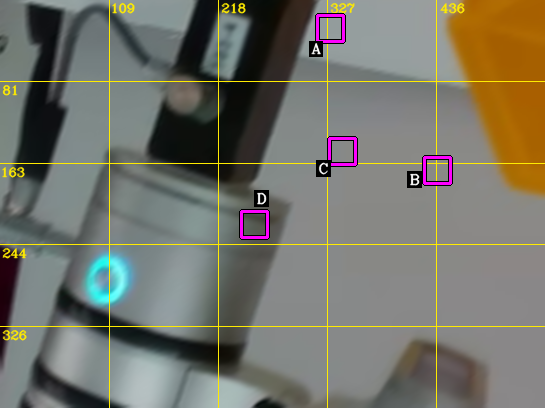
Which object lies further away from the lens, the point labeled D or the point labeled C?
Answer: the point labeled C
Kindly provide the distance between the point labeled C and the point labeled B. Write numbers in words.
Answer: six centimetres
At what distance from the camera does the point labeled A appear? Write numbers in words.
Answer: seventy-three centimetres
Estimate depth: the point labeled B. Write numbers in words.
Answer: eighty-two centimetres
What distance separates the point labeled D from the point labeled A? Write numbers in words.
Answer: thirty-nine centimetres
